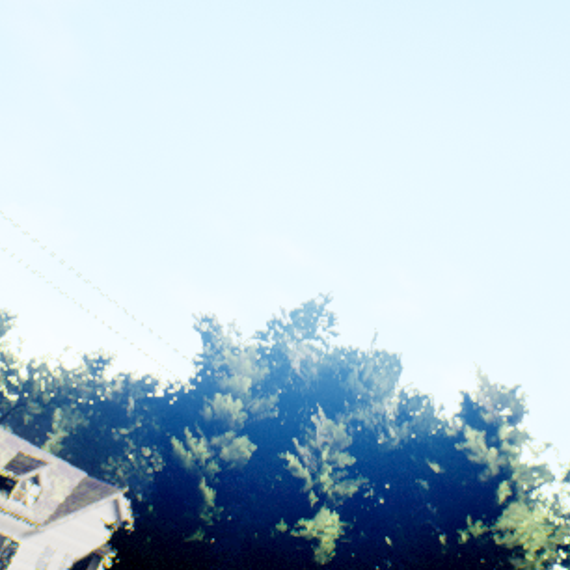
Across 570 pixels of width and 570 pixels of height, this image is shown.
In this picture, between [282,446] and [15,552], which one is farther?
[15,552]

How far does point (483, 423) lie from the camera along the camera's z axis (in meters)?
14.7

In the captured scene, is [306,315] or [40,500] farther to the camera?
[40,500]

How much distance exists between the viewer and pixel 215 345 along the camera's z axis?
25.5 meters

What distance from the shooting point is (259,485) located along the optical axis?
74.8ft

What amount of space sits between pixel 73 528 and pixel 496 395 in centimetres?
4292

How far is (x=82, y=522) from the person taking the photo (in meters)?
50.0

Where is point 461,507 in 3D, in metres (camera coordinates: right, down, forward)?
(4.01, 4.83, 14.31)

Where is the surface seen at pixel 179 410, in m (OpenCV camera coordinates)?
(-3.83, 4.45, 23.82)

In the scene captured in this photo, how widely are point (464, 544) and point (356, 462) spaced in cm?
963

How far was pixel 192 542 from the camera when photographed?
1778 cm

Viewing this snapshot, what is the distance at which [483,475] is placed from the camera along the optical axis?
14.2 meters

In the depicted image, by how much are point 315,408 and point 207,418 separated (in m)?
4.00

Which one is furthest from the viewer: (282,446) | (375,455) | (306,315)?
(306,315)

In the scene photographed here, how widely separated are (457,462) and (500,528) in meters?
1.71

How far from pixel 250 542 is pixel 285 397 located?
6.81m

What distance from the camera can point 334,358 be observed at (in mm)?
24947

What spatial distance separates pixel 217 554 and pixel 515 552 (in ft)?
29.1

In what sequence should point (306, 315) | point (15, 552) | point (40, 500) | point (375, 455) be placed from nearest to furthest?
point (375, 455), point (306, 315), point (15, 552), point (40, 500)

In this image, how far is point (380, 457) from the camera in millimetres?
20638

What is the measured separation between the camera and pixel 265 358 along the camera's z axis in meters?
25.5

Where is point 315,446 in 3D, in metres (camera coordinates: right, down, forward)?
(0.90, 4.14, 17.06)

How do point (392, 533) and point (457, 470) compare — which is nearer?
point (457, 470)
